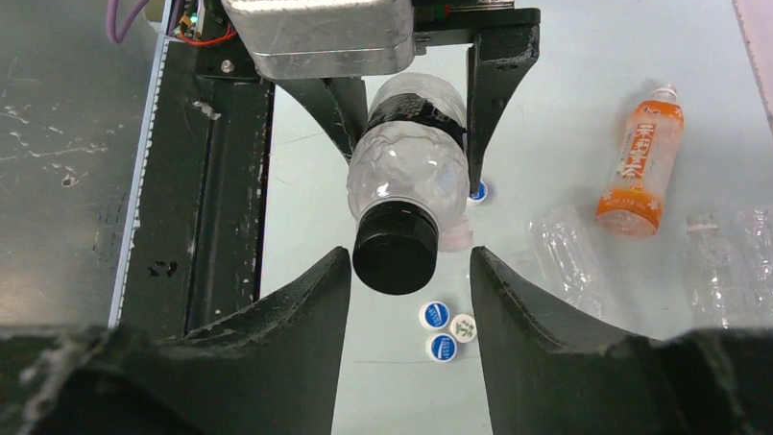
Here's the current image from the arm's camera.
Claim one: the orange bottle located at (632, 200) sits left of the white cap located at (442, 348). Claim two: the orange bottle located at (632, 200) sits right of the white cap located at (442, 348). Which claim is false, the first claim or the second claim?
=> the first claim
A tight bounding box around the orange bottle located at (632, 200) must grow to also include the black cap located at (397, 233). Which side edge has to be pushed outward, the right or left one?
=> left
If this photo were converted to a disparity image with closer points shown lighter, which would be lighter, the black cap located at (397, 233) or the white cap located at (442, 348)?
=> the black cap
